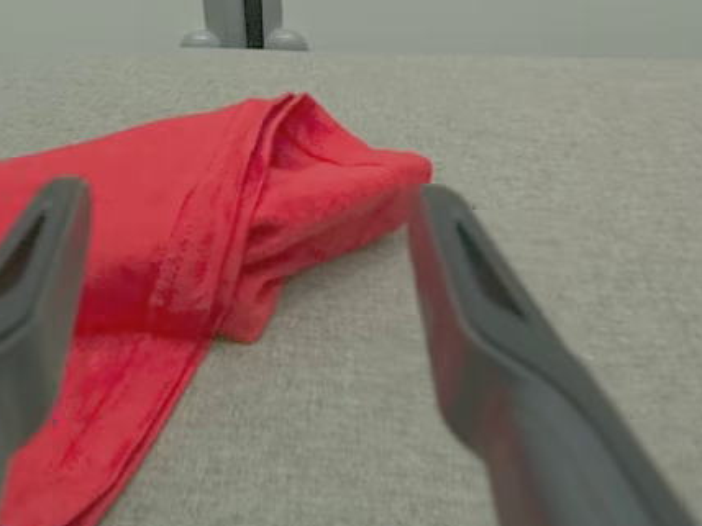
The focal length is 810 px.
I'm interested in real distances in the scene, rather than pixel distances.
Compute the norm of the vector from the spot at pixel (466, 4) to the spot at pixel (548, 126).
Around 38 cm, point to point.
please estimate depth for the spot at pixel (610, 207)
Maybe 29 cm.
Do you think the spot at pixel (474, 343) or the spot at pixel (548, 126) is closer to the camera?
That's the spot at pixel (474, 343).
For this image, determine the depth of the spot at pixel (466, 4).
Roughly 68 cm from the viewpoint.
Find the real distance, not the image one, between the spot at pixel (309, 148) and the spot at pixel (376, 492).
It's about 11 cm.
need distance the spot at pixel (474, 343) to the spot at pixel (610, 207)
I get 22 cm.
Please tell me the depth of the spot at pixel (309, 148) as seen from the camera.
Close to 26 cm.
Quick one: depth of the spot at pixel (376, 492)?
20 cm or so.
